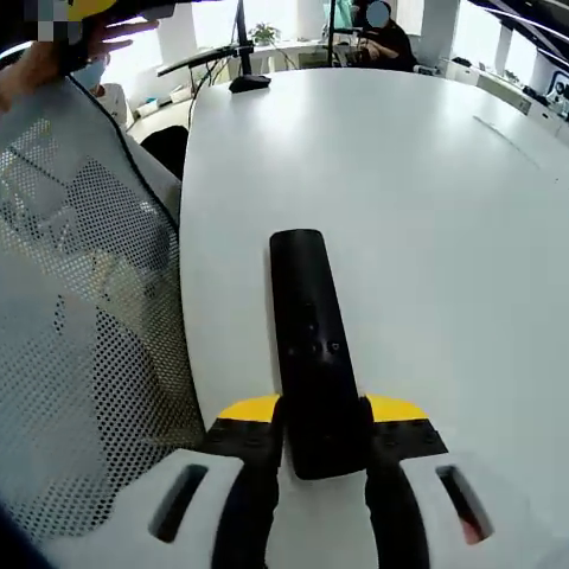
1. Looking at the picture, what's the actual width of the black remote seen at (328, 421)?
37 millimetres
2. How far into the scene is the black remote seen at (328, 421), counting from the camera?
109 millimetres
